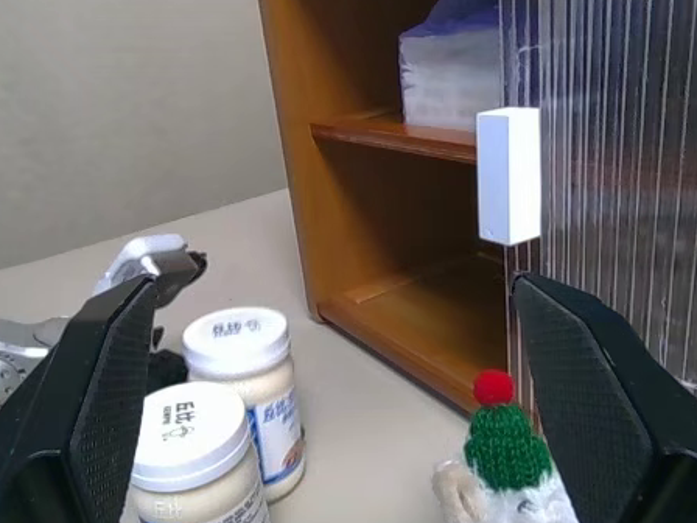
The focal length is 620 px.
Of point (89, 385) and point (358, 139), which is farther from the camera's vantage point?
point (358, 139)

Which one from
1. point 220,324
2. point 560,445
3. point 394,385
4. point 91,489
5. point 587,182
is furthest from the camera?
point 394,385

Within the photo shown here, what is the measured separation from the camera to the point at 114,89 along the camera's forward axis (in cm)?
92.0

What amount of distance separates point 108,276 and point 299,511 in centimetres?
16.8

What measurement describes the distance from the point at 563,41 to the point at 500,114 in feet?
0.127

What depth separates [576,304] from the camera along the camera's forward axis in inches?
3.74

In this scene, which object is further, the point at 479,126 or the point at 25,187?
the point at 25,187

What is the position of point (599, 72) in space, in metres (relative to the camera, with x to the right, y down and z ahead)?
(0.096, -0.073, 0.245)

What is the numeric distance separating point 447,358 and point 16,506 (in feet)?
1.190

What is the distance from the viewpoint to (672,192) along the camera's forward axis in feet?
0.779

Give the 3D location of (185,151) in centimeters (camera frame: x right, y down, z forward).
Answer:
(-27.1, -18.3, 100.0)

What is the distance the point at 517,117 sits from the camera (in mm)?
270

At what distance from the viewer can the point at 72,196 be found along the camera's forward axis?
0.938 meters

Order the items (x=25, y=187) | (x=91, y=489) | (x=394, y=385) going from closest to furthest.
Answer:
(x=91, y=489) → (x=394, y=385) → (x=25, y=187)

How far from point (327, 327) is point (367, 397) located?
0.102m

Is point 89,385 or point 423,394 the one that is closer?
point 89,385

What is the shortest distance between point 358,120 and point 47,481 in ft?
1.289

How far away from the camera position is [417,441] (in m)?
0.376

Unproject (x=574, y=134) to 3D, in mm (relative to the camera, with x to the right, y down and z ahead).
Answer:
(93, -53, 263)

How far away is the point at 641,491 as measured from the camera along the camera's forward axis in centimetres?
7.3

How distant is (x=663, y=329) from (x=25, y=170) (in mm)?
907

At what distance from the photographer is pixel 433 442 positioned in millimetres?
373

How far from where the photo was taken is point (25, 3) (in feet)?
2.743
